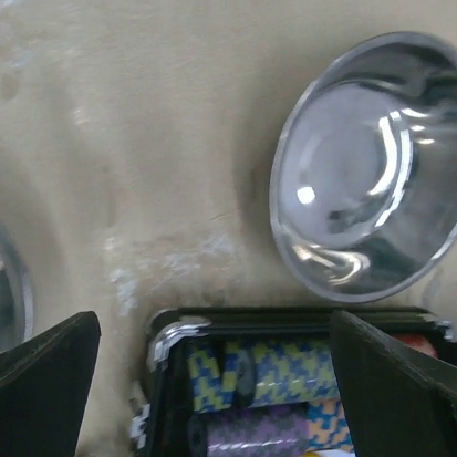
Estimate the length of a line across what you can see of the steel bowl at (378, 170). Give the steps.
Actual size ~ 13.7 cm
Edges: (316, 292), (442, 41)
Size in the image = sqrt((442 - 316)**2 + (292 - 41)**2) = 281 px
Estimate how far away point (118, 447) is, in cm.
26.9
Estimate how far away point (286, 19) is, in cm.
21.6
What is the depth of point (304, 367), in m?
0.246
